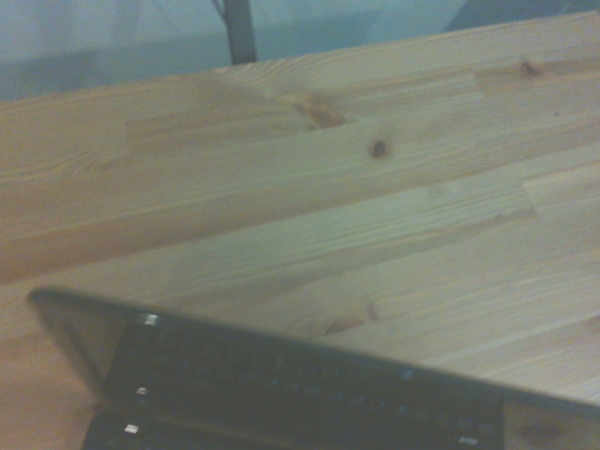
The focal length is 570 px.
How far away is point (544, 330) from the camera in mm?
480

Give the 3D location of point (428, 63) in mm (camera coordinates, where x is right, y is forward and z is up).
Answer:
(135, 587, 174)

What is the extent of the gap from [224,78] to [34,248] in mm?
233

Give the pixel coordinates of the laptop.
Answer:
(282,375)

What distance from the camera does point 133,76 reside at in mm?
856

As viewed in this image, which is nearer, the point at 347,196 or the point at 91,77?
the point at 347,196

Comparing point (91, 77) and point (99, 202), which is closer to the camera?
point (99, 202)

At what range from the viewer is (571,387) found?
0.463m

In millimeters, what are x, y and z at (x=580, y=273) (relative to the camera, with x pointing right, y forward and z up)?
(251, 508, -37)

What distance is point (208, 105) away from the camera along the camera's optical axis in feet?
1.747

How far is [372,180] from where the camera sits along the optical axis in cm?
52.0

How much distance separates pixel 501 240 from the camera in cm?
51.0

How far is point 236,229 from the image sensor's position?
0.483 meters

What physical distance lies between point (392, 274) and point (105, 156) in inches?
10.57

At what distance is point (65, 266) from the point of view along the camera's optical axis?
452 millimetres

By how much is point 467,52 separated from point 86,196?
16.05 inches

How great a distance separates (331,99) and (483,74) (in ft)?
0.546

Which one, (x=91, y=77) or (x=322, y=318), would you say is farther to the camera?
(x=91, y=77)
